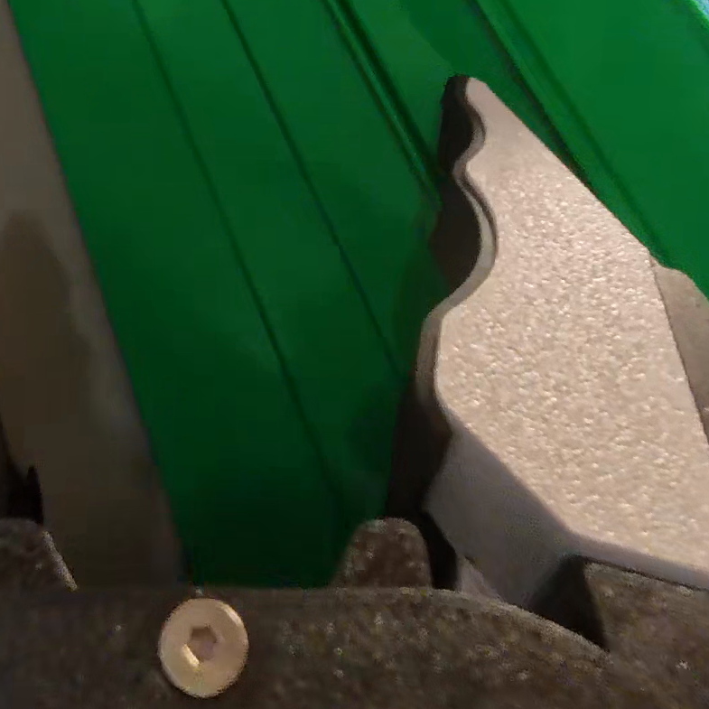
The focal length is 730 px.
How far away from the viewer does the point at (275, 645) sit (metres)? Format: JSON
=> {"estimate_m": 0.058}
I want the depth gap: how far behind the point at (499, 35) is the point at (148, 107) (metres)? Format: JSON
=> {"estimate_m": 0.035}
So how far away from us is the point at (241, 593) in this picture (metres)? Format: JSON
=> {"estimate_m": 0.061}
depth from camera for the point at (254, 555)
(in metres) Format: JSON
=> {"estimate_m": 0.185}
Can you tell how far the point at (261, 170) is from the camera (metres)? Format: JSON
=> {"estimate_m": 0.168}
Let me check the distance from the point at (275, 645) to the point at (261, 170). (in metres) Format: JSON
=> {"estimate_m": 0.128}
Distance between the point at (241, 593) and the point at (254, 555) please
(in metres) Format: JSON
=> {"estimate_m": 0.128}
